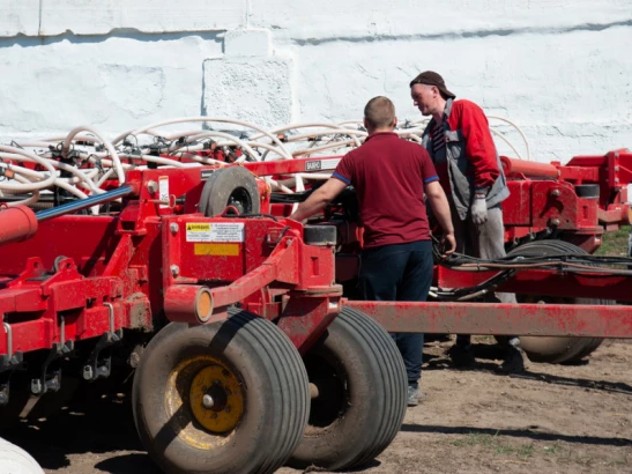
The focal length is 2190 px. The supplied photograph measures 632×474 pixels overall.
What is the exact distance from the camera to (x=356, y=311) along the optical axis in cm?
1009

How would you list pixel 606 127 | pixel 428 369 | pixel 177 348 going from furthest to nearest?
pixel 606 127 → pixel 428 369 → pixel 177 348

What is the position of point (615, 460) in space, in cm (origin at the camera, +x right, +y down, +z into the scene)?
(140, 104, 1023)

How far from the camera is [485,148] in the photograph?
13.6 m

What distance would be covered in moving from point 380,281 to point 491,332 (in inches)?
64.5

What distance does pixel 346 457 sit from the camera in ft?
31.7

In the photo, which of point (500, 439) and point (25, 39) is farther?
point (25, 39)

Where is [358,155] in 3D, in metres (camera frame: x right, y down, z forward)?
(0.23, -0.44, 11.78)

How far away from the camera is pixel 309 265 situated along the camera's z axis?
9617 mm

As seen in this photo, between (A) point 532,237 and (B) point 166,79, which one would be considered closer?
(A) point 532,237

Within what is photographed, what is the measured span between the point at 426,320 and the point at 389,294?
142 cm

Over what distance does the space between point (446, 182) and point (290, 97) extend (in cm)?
1167

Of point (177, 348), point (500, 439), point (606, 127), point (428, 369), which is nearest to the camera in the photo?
point (177, 348)

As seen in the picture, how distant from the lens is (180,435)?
9255mm

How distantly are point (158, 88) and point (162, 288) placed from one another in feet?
54.3

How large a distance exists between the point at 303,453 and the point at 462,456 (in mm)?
917

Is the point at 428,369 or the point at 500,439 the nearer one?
the point at 500,439

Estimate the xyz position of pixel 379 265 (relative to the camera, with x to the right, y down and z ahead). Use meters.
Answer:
(0.34, 0.15, 11.86)

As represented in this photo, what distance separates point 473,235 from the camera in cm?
1416

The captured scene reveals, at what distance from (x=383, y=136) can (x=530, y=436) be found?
1929 millimetres

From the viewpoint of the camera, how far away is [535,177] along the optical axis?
17.2 m

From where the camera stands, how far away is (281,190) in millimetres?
13960

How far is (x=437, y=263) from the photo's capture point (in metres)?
13.3
